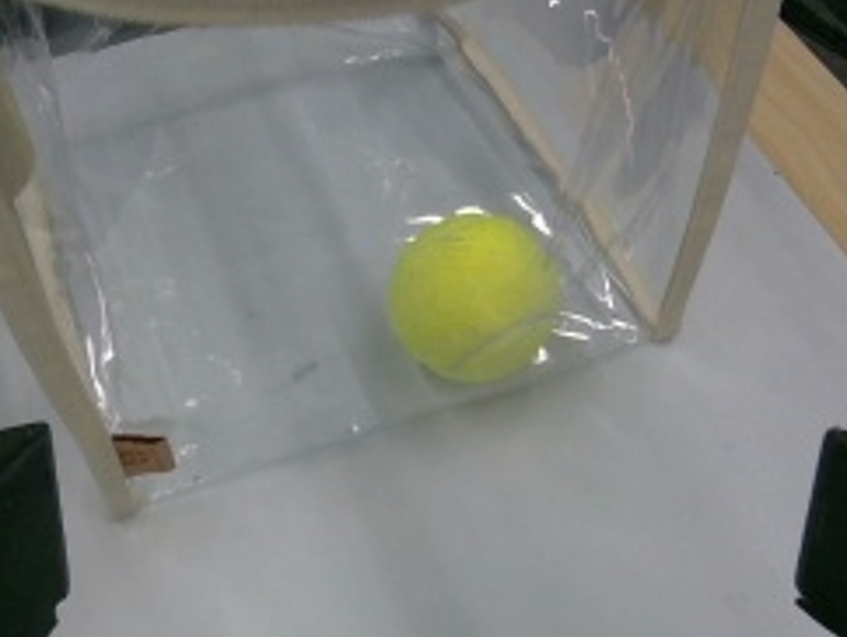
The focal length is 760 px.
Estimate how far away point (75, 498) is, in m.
0.30
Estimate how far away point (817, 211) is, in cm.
39.6
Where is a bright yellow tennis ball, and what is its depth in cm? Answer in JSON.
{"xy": [474, 292], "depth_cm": 27.3}
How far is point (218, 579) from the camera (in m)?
0.28
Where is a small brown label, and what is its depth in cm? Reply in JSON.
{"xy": [141, 449], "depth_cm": 25.3}
